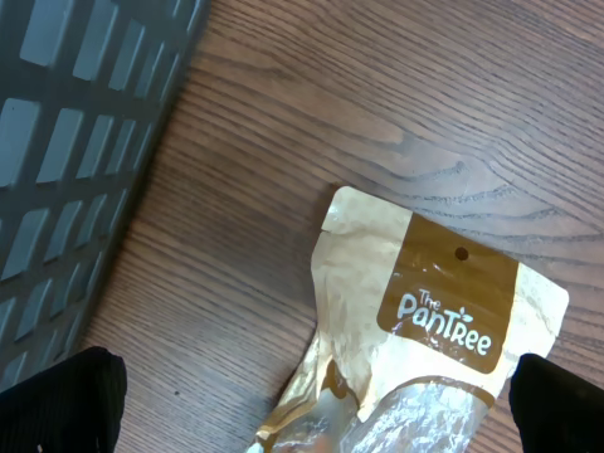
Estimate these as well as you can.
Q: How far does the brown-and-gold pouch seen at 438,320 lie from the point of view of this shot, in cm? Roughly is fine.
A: 21 cm, roughly.
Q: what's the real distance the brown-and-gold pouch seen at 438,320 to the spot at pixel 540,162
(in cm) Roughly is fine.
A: Approximately 11 cm.
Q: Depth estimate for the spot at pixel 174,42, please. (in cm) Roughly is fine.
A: I'd estimate 19 cm.
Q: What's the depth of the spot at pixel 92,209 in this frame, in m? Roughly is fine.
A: Its depth is about 0.18 m.
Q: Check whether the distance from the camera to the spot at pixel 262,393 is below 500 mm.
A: Yes
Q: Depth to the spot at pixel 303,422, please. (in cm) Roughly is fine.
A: Maybe 24 cm.
